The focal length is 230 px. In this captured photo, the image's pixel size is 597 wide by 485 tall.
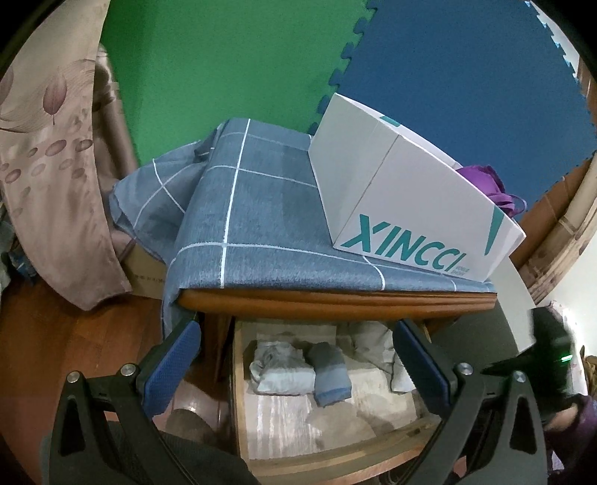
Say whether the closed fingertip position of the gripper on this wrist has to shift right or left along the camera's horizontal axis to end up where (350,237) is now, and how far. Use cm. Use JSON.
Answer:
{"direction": "right", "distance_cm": 4.8}

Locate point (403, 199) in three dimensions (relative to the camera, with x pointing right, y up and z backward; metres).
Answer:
(0.088, 0.046, -0.173)

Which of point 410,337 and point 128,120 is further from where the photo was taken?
point 128,120

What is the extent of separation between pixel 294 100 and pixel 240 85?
0.128m

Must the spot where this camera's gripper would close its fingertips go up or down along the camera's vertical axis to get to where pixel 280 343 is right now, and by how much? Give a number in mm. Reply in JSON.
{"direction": "down", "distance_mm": 96}

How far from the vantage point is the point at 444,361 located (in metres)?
0.067

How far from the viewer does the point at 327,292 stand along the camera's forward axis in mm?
175

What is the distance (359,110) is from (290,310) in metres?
0.198

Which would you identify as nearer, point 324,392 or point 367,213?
point 367,213

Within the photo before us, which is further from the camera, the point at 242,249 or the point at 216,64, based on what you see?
the point at 216,64

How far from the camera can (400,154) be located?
0.476 feet

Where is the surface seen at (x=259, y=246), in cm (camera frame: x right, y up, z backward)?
(-2.9, 0.6, -17.5)

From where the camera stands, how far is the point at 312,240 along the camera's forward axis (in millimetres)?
203

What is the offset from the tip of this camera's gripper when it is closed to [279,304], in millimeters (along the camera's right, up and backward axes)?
(-13, -2, -35)

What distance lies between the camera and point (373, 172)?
0.159 metres

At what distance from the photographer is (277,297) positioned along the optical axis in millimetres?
163

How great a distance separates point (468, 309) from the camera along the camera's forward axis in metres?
0.250

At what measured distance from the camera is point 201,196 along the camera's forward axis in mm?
202

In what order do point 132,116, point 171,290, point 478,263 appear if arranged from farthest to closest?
1. point 132,116
2. point 478,263
3. point 171,290

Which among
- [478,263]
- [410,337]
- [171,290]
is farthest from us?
[478,263]

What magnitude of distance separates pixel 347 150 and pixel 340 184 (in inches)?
1.44

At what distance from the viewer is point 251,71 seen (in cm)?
37.7

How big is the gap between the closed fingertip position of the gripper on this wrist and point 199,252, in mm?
82

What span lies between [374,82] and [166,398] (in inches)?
23.34

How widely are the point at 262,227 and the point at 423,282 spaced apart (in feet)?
0.549

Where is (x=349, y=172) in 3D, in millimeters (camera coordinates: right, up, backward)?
(48, 75, -199)

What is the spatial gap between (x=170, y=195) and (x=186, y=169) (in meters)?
0.058
